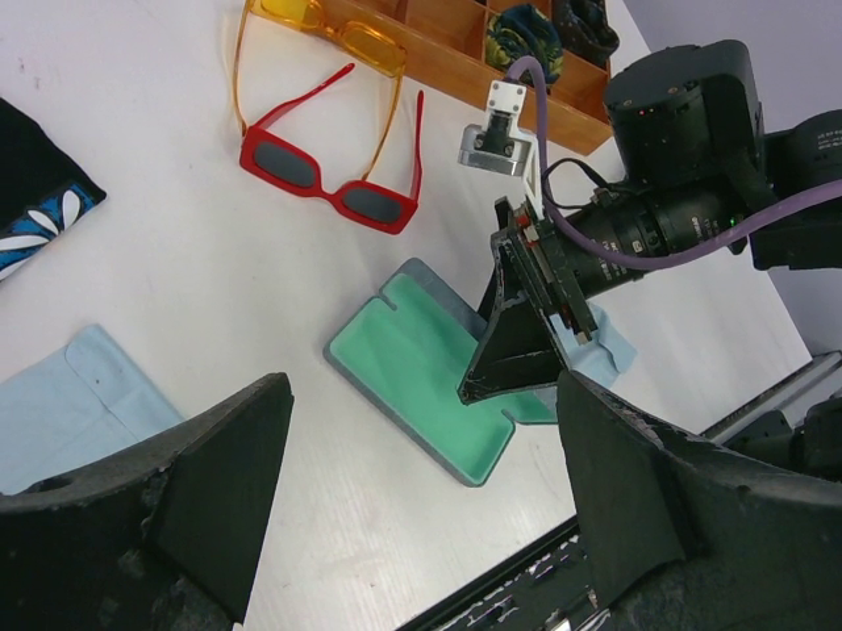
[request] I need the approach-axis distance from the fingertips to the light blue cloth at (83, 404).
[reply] 7.6 cm.
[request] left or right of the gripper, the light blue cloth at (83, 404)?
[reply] Left.
